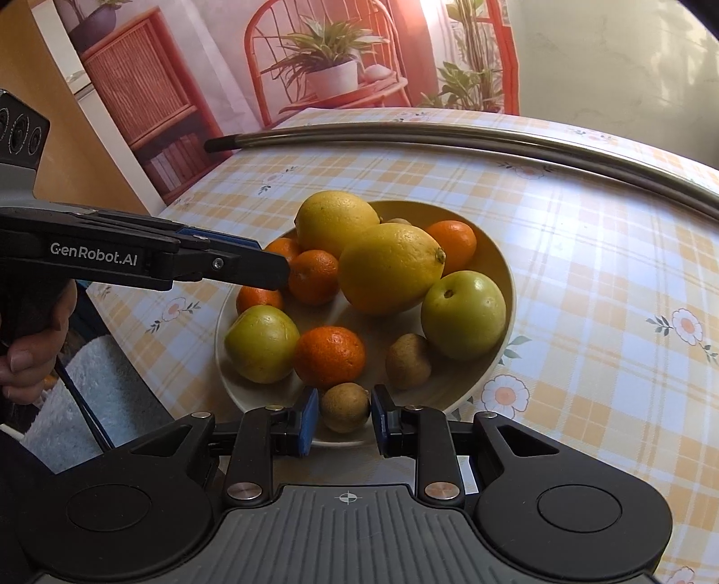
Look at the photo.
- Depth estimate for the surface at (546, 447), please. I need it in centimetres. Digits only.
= 6.6
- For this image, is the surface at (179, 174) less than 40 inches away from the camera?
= Yes.
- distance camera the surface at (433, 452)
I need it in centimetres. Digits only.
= 7.1
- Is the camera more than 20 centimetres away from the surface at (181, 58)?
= Yes.
